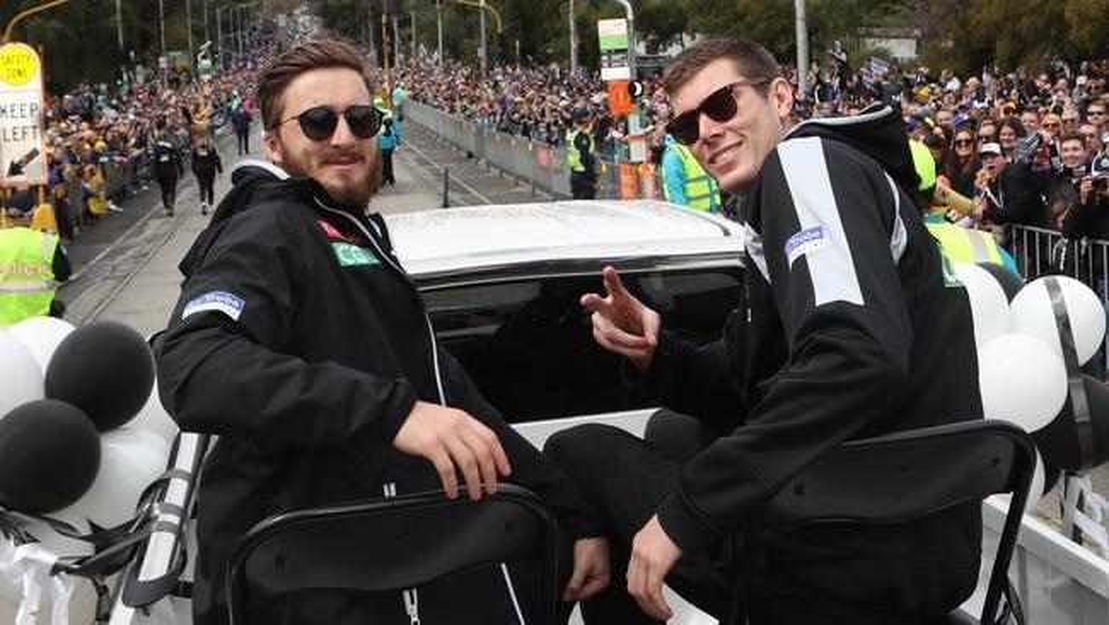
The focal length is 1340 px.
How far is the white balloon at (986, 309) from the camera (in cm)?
369.5
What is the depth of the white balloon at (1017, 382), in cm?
335.2
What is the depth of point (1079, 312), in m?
3.74
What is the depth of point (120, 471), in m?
3.50
